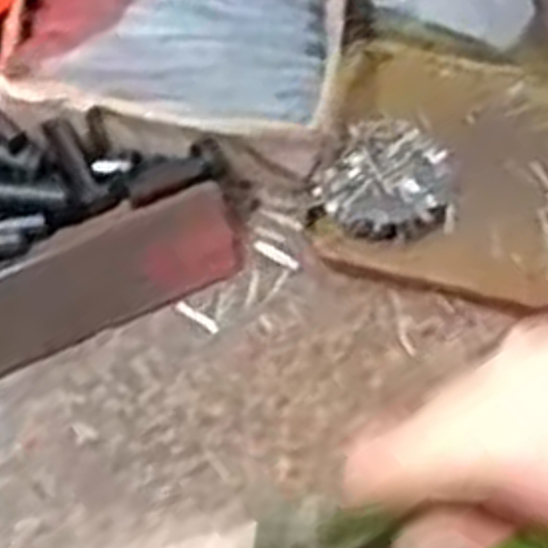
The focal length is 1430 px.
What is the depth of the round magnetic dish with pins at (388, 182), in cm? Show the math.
Endpoints: (309, 186), (453, 186)
Real size: about 5.6 cm
Size in pixels = 453 - 309 = 144 px
Distance = focal length * real size / size in pixels = 1430 * 5.6 / 144 = 55.6 cm
